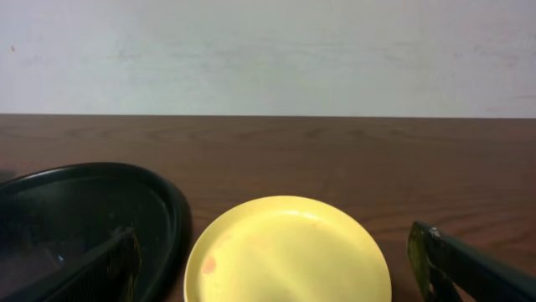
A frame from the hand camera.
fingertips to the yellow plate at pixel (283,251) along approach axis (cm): 15.1
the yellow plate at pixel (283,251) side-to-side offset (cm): right by 1.8
